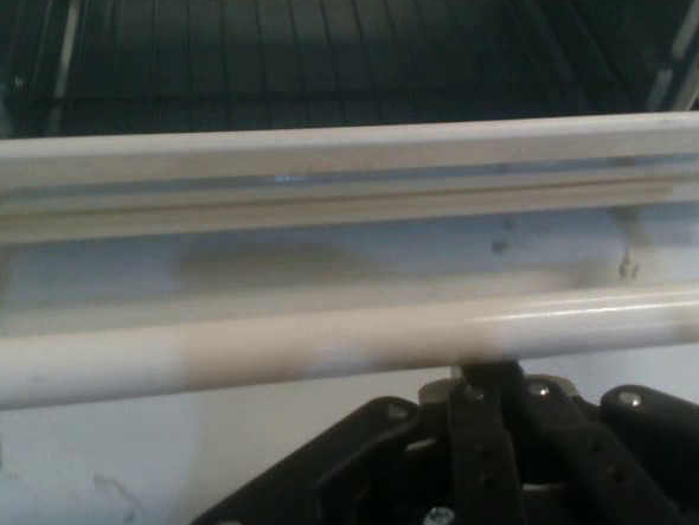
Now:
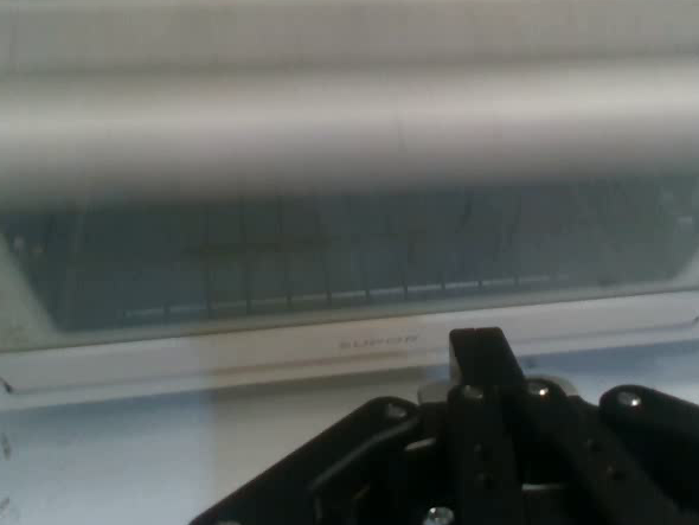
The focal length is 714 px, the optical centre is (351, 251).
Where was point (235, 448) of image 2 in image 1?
[215, 292]
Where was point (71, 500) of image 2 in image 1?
[54, 333]
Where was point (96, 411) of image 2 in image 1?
[78, 256]
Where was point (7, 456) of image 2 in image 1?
out of view
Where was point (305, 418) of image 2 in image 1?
[283, 268]
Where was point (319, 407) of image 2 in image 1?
[297, 258]
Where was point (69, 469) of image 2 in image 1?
[51, 306]
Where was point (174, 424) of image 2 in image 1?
[155, 269]
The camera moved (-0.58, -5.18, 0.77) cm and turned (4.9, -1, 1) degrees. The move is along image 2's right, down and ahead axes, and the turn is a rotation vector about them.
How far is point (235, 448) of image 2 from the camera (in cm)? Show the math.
Same point in image 1: (215, 292)
Lens distortion: small
Without the rotation = (215, 292) rotated by (-4.9, 1, -1) degrees = (228, 356)
Disparity in y = 356 − 448 = -92 px
Pixels from centre = 356 − 251 = 105 px
Depth = (focal length × move down − pixels from centre × move ahead) / disparity = (714 × (-5.18) − 105 × 0.77) / (-92) = (-3698.52 − 80.85) / (-92) = -3779.37 / (-92) = 41.1 cm
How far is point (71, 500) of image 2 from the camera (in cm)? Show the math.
Same point in image 1: (54, 333)
Lens distortion: small
Without the rotation = (54, 333) rotated by (-4.9, 1, -1) degrees = (67, 400)
Disparity in y = 400 − 500 = -100 px
Pixels from centre = 400 − 251 = 149 px
Depth = (focal length × move down − pixels from centre × move ahead) / disparity = (714 × (-5.18) − 149 × 0.77) / (-100) = (-3698.52 − 114.73) / (-100) = -3813.25 / (-100) = 38.1 cm
